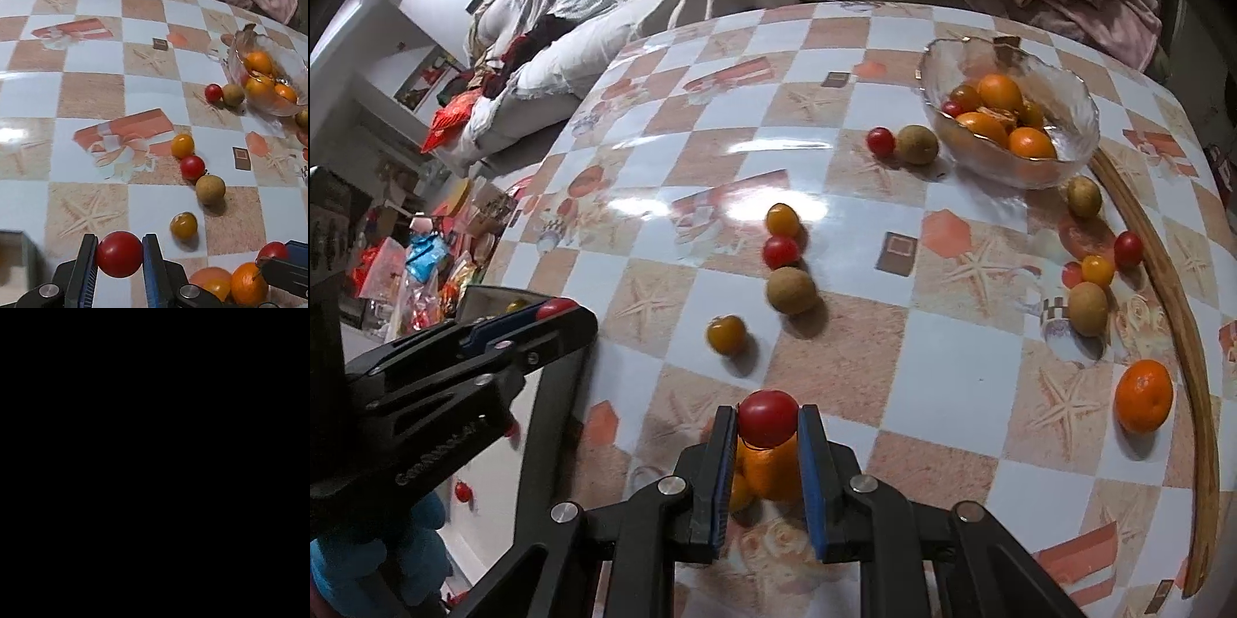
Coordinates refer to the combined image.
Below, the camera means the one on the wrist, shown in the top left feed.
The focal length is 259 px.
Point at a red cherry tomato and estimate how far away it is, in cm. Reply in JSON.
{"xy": [119, 254], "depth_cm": 10.8}
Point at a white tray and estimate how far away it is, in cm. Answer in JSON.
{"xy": [30, 254], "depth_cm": 16.1}
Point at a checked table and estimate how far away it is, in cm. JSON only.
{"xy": [17, 99], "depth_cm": 23.9}
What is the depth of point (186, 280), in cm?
9.0
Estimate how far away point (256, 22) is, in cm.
36.5
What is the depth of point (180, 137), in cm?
22.4
